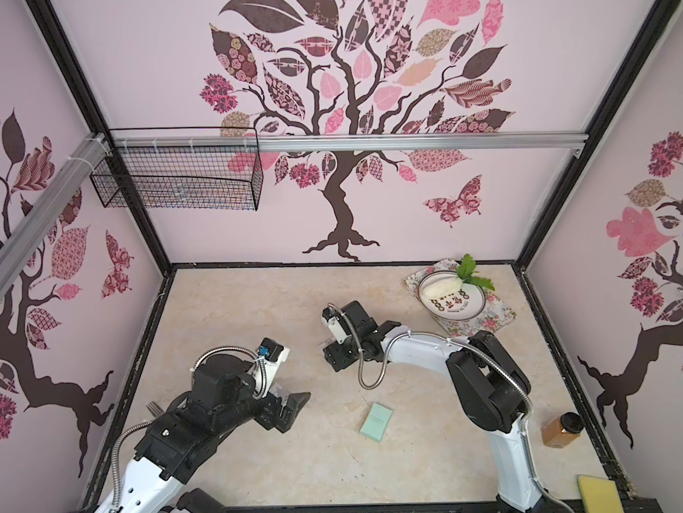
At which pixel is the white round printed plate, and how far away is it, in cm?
(471, 298), 113.1 cm
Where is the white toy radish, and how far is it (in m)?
(467, 267), 1.165 m
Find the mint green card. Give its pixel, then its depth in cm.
(379, 416), 88.5 cm
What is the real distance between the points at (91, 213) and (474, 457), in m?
1.019
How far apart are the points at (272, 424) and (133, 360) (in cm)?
63.3
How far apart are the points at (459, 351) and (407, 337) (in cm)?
11.9
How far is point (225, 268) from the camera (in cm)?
124.0
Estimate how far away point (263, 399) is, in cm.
63.1
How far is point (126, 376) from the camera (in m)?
1.031
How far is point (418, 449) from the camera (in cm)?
86.2
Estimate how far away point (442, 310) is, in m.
1.100
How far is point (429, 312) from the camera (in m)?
1.084
